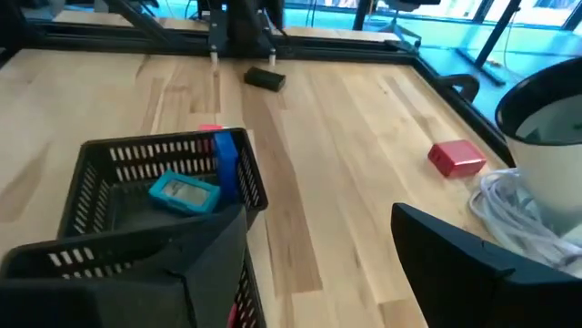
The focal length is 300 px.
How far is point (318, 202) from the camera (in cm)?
32.8
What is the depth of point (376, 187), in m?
0.357
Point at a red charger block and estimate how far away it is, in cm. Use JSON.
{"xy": [456, 156], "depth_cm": 38.0}
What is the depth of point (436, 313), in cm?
7.9
